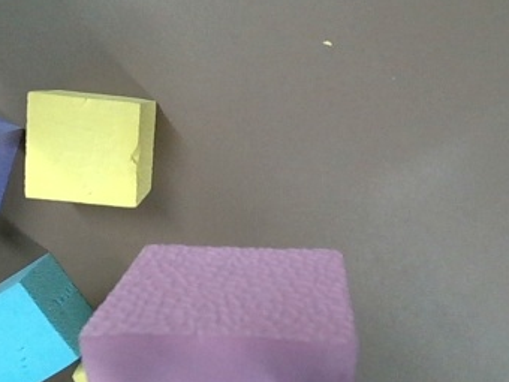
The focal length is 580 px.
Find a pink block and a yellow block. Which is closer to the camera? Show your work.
Pink block: at (220, 348), depth ≈ 12.0 cm
Yellow block: at (87, 138), depth ≈ 31.7 cm
Comparison: 12.0 < 31.7
Answer: pink block
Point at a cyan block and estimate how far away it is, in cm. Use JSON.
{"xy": [14, 339], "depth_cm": 34.1}
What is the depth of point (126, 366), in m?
0.12
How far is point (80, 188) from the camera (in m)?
0.32
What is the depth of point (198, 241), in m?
0.39
